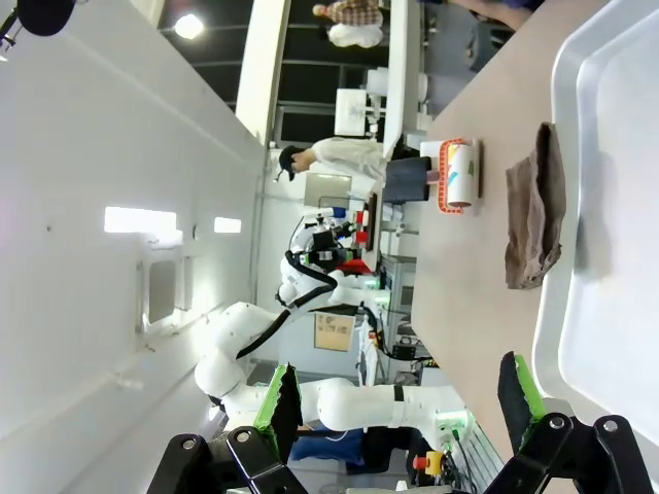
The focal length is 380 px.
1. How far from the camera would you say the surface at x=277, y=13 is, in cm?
About 518.3 centimeters
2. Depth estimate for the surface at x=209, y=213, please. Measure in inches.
About 155.5 inches
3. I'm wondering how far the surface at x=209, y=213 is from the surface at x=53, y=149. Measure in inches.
About 91.2 inches
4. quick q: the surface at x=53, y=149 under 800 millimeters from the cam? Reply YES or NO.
NO
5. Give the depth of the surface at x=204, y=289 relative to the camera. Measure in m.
About 3.910 meters
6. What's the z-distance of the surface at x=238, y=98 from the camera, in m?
About 5.332 meters
